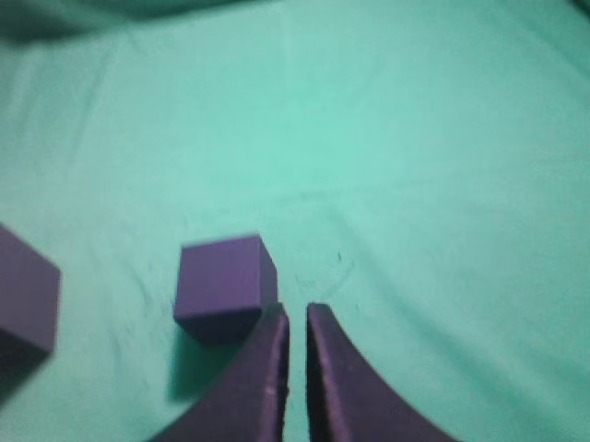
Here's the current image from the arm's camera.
the green tabletop at column 442, row 183 or the surface at column 383, row 296 nearer to camera
=> the surface at column 383, row 296
Distance between the surface at column 383, row 296 and the green tabletop at column 442, row 183 please
(Unit: centimetres)
=> 12.7 cm
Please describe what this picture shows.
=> The picture shows a dark purple block on a creased green surface, with another dark object partly visible at the left edge and the dark fingers of a gripper at the bottom.
Measure the straight-line distance from the surface at column 388, row 301 to the surface at column 193, row 145. (Unit: centimetres)
=> 28.8 cm
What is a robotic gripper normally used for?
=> It is normally used for grasping, holding and moving objects.
Which is closer to where the photo was taken from, the surface at column 388, row 301 or the surface at column 193, row 145?
=> the surface at column 388, row 301
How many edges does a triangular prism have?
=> Nine edges.
